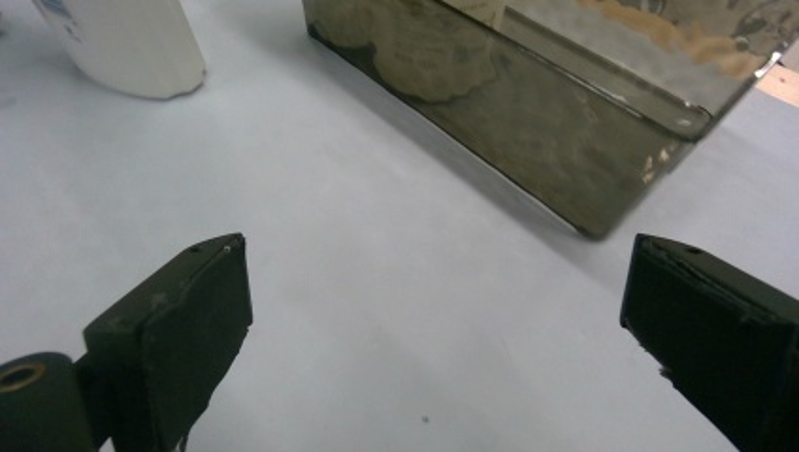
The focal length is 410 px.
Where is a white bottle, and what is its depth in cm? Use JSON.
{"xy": [121, 44], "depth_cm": 23.2}
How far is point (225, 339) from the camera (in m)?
0.077
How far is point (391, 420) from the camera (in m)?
0.165
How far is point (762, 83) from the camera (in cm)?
32.4
